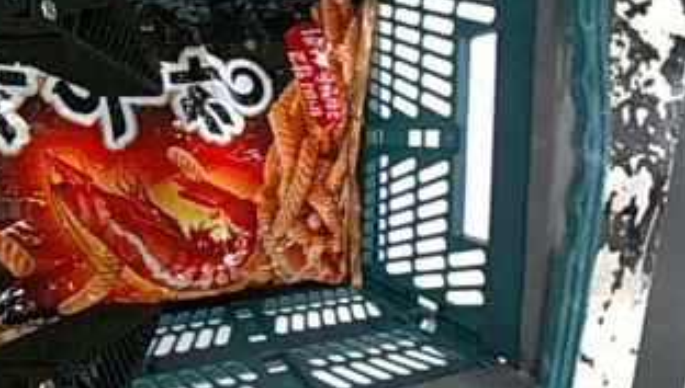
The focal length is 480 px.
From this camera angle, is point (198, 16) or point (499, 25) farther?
point (198, 16)

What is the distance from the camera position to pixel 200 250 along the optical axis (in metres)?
0.221

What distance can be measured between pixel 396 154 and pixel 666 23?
1.721m

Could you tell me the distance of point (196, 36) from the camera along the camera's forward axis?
0.219m

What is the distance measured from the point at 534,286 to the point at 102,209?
177 millimetres

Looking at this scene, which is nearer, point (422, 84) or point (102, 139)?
point (102, 139)

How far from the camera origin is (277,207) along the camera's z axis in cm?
23.6

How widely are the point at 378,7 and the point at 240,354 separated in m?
0.194

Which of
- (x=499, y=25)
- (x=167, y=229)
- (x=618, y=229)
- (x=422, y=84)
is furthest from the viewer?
(x=618, y=229)

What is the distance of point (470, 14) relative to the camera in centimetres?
20.3

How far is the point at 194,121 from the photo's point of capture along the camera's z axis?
0.697 feet

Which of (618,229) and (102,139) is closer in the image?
(102,139)

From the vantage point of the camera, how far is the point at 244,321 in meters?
0.246

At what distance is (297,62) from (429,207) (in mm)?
96

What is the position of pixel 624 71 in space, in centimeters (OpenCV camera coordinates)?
(87.7, -38.3, 150.4)

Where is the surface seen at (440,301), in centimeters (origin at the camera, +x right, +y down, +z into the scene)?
(4.7, 5.2, 23.2)

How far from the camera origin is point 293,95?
0.229 meters

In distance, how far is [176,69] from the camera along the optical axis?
212mm

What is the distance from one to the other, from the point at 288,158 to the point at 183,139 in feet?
0.164

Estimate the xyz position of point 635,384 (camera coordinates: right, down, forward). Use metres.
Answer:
(1.070, 0.700, 1.753)

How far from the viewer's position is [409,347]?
213 mm

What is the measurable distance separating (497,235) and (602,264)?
1.608m

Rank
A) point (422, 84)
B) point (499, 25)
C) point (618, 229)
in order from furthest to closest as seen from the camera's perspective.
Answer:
point (618, 229) → point (422, 84) → point (499, 25)
